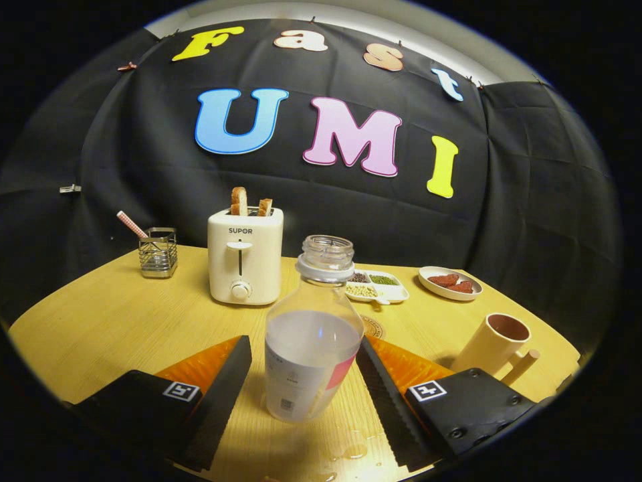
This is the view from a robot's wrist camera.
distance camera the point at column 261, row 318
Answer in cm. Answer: It's 30.0 centimeters away.
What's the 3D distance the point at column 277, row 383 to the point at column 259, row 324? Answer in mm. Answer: The distance is about 189 millimeters.
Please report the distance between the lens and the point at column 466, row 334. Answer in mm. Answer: Somewhere near 304 millimeters.
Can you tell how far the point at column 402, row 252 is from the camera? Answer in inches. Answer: It's 32.2 inches away.
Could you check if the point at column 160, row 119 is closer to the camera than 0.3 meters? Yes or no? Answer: no
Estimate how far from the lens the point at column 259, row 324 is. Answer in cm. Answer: Approximately 28.5 centimeters.
